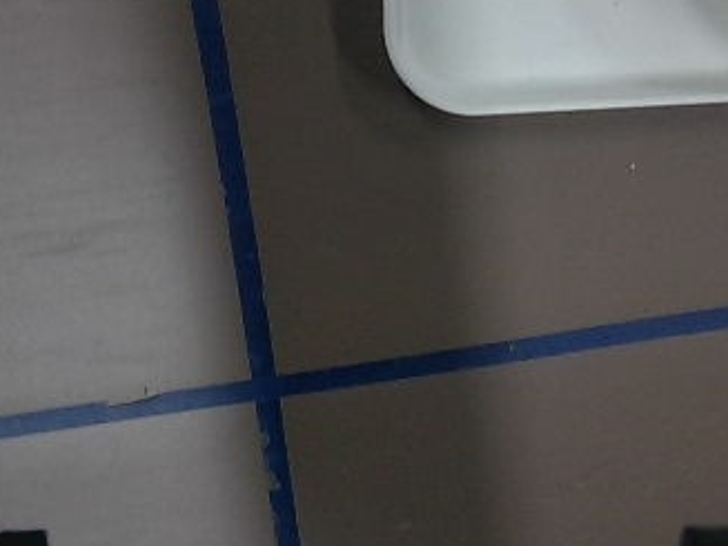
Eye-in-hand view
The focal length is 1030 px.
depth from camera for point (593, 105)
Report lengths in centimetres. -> 38.6 centimetres.
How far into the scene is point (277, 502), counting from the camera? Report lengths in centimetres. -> 44.1 centimetres.
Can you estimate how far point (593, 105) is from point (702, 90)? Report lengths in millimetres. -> 44 millimetres.
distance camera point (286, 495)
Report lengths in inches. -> 17.3 inches.
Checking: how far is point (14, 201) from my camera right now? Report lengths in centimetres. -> 38.1 centimetres.
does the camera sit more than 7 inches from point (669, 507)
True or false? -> True.
